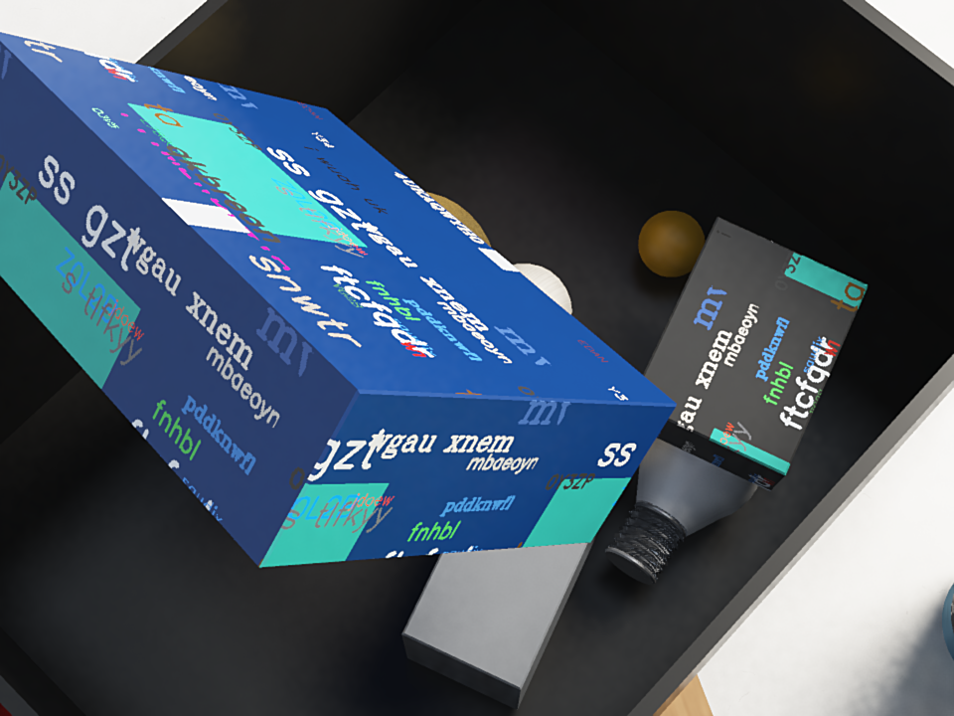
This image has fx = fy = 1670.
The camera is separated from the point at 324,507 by 454 millimeters.
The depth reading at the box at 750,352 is 675 millimeters.
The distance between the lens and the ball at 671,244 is 752 millimeters.
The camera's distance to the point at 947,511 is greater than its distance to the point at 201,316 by 274 millimeters.
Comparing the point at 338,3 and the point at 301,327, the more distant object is the point at 338,3.
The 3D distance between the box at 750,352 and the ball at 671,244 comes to 94 millimeters.
